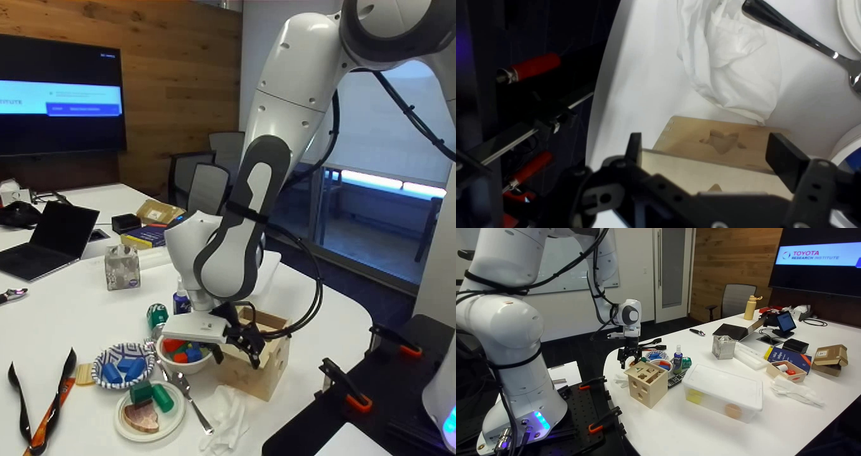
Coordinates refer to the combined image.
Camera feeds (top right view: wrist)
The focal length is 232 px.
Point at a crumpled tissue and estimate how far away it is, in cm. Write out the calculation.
Position in the image: (737, 63)
Edge pixels: (682, 62), (780, 62)
Span in the image = 780 − 682 = 98 px
True span ≈ 10.0 cm
Distance from the camera = focal length × true span ÷ span in the image = 232 × 10.0 ÷ 98 = 23.7 cm
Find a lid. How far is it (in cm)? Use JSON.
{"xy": [704, 139], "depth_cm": 25.3}
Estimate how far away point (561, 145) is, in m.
1.66
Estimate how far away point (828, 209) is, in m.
0.08
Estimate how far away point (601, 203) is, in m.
0.12
